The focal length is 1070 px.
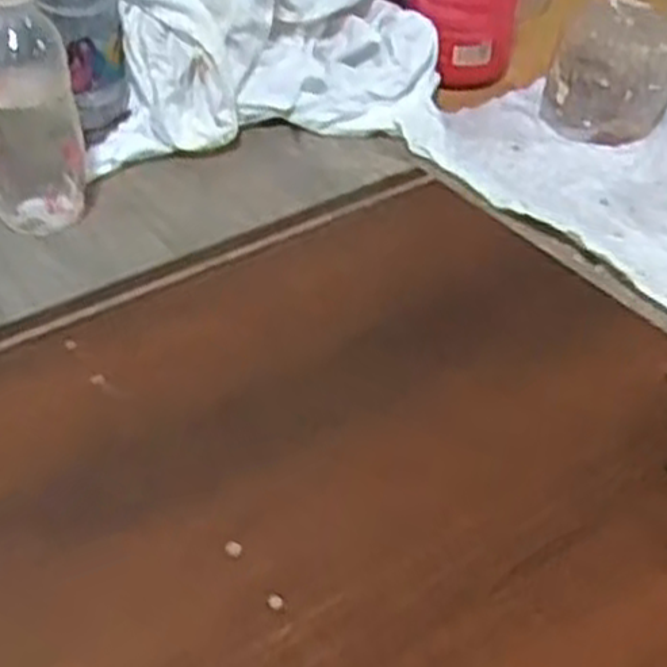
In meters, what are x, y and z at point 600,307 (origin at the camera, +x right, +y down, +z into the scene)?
(0.142, -0.014, 0.588)

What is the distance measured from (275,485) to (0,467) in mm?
127

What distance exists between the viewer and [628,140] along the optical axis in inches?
32.06

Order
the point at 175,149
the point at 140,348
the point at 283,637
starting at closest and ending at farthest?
1. the point at 283,637
2. the point at 140,348
3. the point at 175,149

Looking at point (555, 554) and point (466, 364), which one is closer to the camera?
point (555, 554)

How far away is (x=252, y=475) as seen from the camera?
0.495 metres

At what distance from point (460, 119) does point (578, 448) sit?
394mm

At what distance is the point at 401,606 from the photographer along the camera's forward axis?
445 millimetres

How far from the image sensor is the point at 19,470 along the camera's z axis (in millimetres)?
490

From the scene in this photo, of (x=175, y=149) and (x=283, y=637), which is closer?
(x=283, y=637)

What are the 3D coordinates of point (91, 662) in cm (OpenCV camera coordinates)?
(-9.5, 13.0, 42.1)

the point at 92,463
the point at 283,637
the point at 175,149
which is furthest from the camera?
the point at 175,149

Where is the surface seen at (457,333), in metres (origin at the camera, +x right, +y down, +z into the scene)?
(0.063, 0.000, 0.558)

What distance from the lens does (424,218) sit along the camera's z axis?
0.642m

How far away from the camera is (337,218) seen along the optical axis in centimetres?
64.0

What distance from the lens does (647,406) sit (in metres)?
0.511

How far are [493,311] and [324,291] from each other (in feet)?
0.296

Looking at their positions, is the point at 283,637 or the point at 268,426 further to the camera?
the point at 268,426

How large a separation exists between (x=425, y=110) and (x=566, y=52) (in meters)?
0.109

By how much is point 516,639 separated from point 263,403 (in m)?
0.166

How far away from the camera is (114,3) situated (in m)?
0.773

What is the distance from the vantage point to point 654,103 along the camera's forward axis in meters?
0.793

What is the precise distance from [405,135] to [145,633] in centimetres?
47.4
